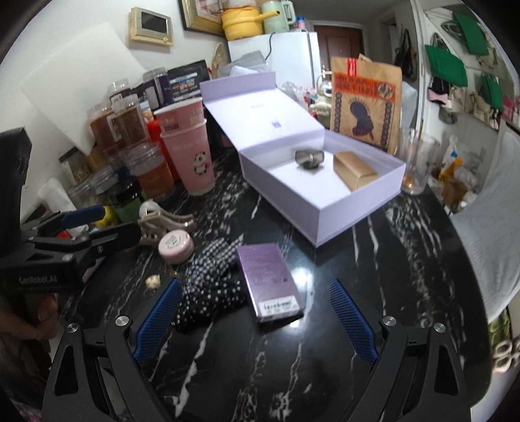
- The length of the small grey case located at (309, 159) is what in centimeters? Answer in JSON.
- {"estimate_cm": 6.1}
